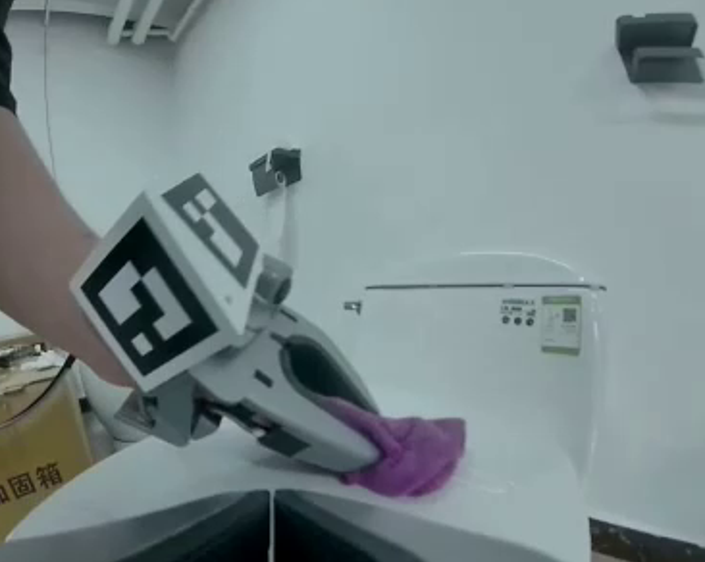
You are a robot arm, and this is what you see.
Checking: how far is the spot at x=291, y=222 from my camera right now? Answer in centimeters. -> 109.3 centimeters, roughly.
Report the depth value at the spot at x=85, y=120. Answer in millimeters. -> Depth: 1274 millimeters.
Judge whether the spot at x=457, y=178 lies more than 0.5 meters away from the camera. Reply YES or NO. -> YES.
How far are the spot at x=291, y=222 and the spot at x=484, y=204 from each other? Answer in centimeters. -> Close to 65.9 centimeters.
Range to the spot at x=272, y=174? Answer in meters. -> 1.001 meters from the camera.
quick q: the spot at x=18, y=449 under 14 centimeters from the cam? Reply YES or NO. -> NO.
